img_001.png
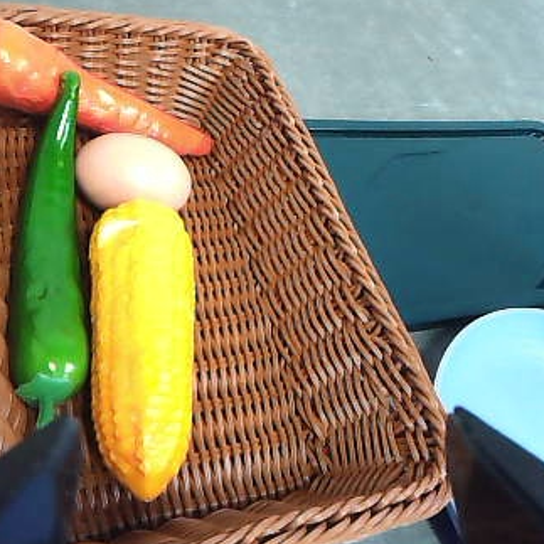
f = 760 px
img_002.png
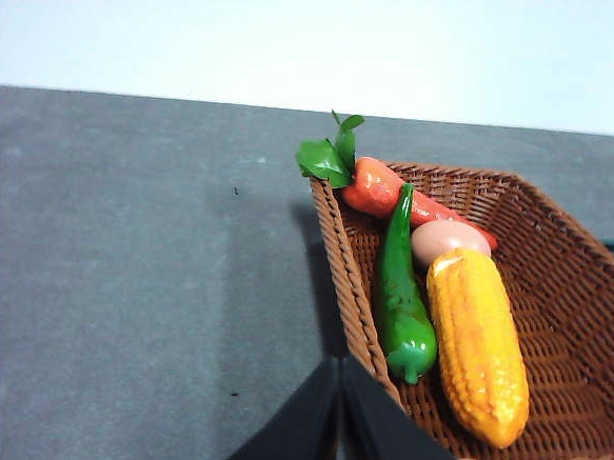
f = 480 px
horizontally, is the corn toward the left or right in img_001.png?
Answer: Left.
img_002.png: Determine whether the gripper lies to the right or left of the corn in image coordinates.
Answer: Left.
